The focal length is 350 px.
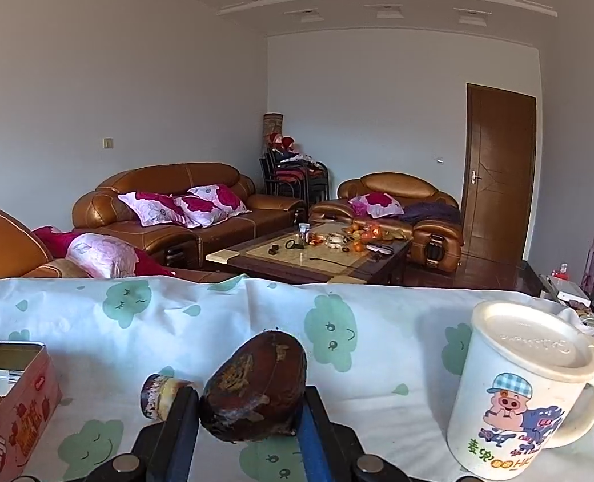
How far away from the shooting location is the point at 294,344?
0.381 ft

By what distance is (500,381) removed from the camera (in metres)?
0.164

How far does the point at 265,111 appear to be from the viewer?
4.612m

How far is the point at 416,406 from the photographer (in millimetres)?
247

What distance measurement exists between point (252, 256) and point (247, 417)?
5.390 feet

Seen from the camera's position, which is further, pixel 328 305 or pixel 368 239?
pixel 368 239

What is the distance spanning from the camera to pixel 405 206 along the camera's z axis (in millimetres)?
3603

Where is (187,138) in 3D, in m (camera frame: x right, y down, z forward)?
(-1.086, -1.089, 3.402)

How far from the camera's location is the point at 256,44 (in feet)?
13.998

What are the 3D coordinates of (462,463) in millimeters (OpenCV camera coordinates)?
(122, 143, 186)

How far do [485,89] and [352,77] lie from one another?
1.696 meters

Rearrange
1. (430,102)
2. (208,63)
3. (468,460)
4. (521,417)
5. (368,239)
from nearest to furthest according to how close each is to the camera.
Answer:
1. (521,417)
2. (468,460)
3. (368,239)
4. (208,63)
5. (430,102)

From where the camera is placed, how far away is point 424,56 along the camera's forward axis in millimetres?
3767

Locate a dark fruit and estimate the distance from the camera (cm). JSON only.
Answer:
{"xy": [255, 383], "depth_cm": 10.1}

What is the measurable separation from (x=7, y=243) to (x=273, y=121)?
410.4cm

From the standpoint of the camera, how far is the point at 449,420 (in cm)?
23.3

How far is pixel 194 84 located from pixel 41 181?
195.6 cm

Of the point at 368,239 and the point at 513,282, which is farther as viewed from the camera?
the point at 513,282
